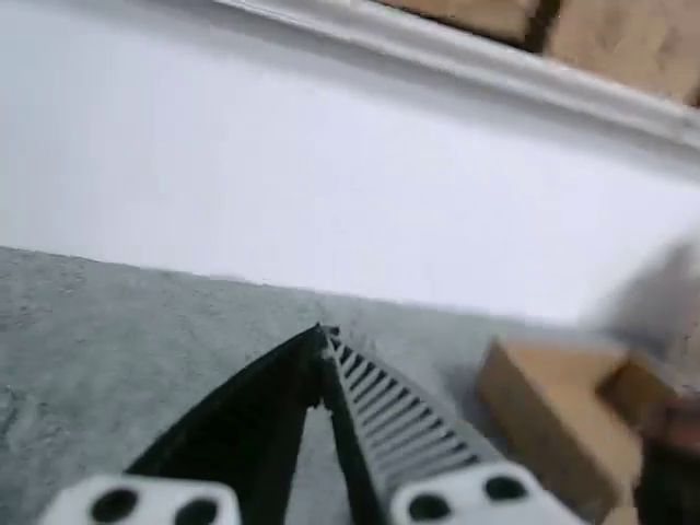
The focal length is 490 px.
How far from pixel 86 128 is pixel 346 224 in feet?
0.76

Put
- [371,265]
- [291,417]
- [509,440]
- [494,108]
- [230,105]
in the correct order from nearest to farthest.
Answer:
1. [291,417]
2. [509,440]
3. [230,105]
4. [494,108]
5. [371,265]

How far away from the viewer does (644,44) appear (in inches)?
18.68

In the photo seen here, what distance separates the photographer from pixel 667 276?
567 mm

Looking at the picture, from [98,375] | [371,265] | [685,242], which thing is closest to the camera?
[98,375]

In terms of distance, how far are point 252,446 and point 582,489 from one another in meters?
0.27

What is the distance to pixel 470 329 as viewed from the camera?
0.52m

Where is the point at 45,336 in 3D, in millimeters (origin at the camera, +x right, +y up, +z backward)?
(-209, -50, -340)

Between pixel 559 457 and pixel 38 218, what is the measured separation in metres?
0.44

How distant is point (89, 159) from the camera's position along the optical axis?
0.41m

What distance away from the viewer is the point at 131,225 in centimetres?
43.4

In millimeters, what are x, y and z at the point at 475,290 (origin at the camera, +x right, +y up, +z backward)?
(134, -29, -528)

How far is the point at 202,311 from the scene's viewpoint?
420 millimetres

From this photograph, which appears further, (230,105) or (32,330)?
(230,105)

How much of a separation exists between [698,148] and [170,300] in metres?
0.51

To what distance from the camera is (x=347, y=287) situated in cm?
49.7

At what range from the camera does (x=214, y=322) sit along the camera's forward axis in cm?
40.9

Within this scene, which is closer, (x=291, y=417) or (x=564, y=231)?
(x=291, y=417)

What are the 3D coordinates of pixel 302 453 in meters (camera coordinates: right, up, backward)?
(-0.029, -0.116, -0.302)

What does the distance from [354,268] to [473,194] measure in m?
0.14

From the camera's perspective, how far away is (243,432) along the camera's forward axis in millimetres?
91

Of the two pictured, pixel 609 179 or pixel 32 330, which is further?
pixel 609 179

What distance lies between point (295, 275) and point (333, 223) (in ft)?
0.21
